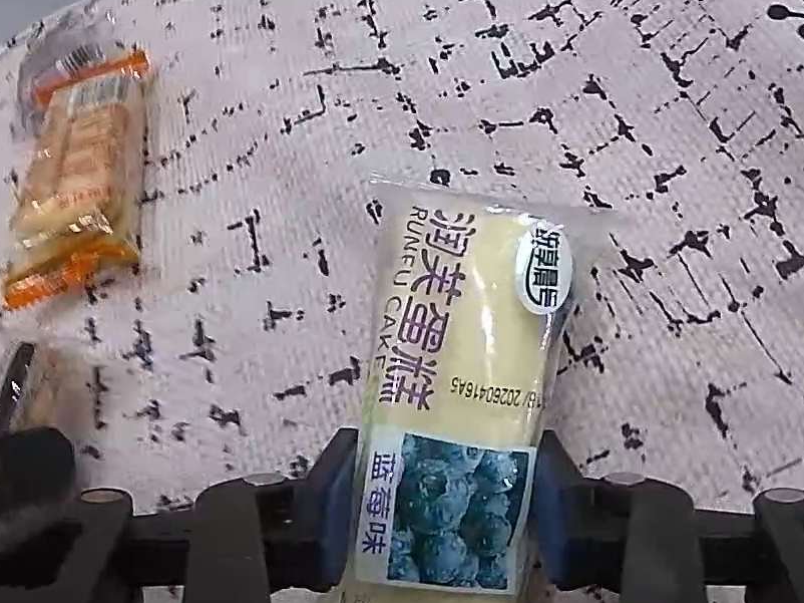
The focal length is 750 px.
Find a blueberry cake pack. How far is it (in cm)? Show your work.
Position in the image: (462, 368)
Opposite edges: (362, 416), (542, 433)
Apparent size = √((542 - 362)² + (433 - 416)²) = 181 px
Actual size ≈ 3.3 cm
Distance = focal length × actual size / apparent size = 750 × 3.3 / 181 = 13.7 cm
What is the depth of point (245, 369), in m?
0.199
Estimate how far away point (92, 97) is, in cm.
24.8
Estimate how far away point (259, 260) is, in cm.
21.9
